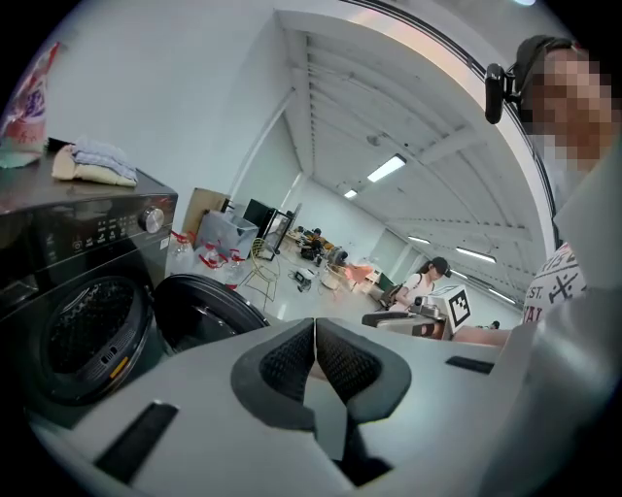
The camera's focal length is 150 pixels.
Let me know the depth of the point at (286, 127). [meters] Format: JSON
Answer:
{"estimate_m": 2.23}
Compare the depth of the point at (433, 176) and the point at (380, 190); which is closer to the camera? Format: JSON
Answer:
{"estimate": "point at (433, 176)"}
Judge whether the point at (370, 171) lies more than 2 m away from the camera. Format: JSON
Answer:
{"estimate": true}
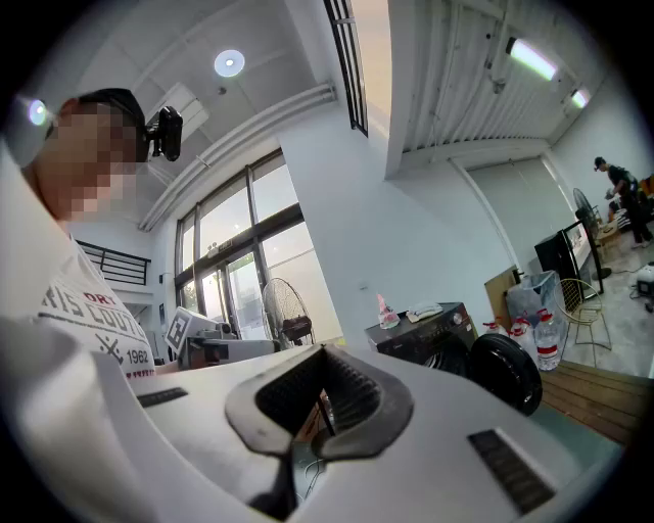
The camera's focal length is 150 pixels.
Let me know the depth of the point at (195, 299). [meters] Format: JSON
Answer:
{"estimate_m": 2.41}
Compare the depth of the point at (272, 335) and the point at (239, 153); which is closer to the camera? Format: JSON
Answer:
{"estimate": "point at (272, 335)"}
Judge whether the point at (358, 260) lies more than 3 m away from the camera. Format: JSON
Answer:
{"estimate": false}
